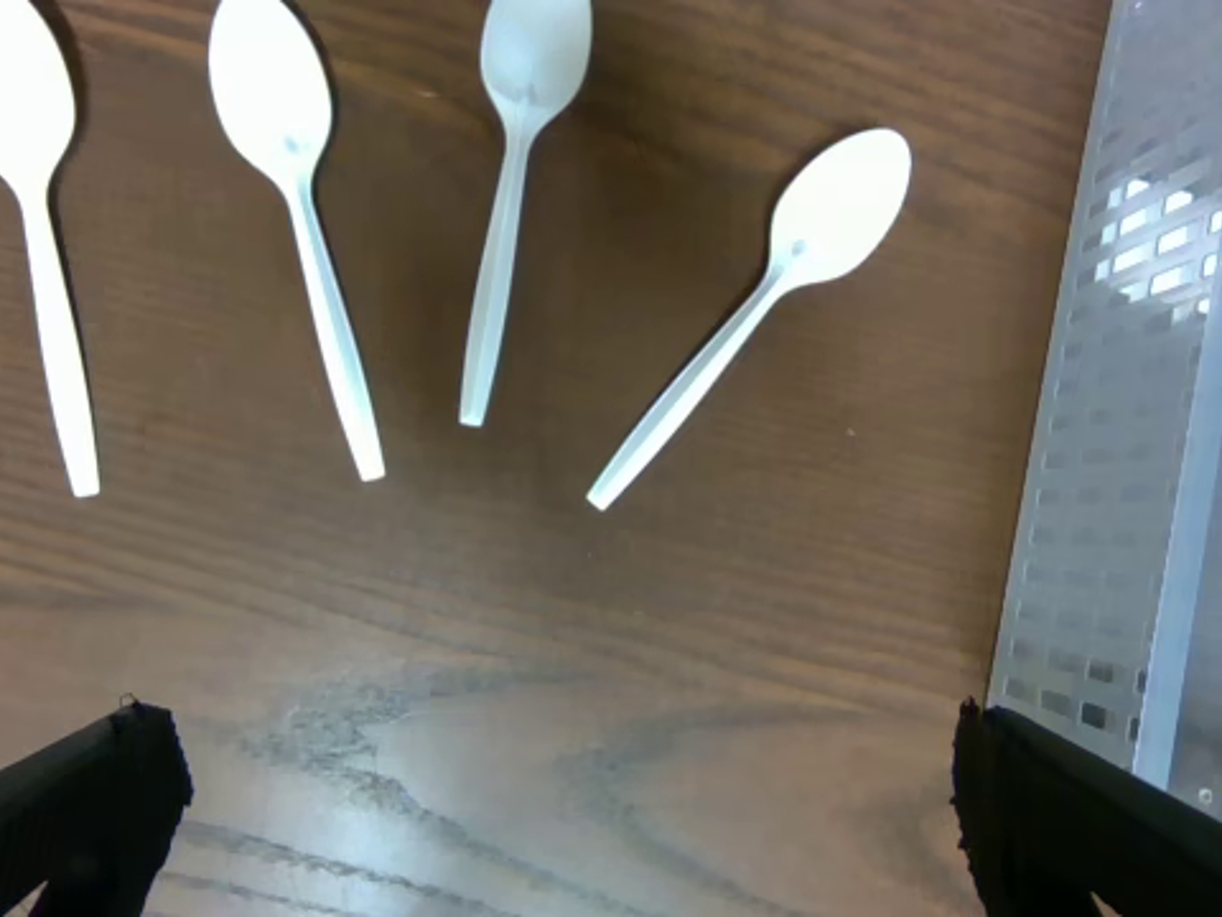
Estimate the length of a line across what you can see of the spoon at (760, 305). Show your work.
Physical span ≈ 17.1 cm
Endpoints: (598, 508), (897, 134)
Span in the image = sqrt((897 - 598)^2 + (508 - 134)^2) = 479 px
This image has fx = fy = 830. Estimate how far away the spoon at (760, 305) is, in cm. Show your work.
Depth = focal length * physical span / span in the image = 830 * 17.1 / 479 = 29.6 cm
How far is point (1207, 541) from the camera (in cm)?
30.6
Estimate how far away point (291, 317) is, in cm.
28.3
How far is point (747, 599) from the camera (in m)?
0.292
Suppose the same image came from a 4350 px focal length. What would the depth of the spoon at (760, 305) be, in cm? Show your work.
Depth = focal length * physical span / span in the image = 4350 * 17.1 / 479 = 155.3 cm
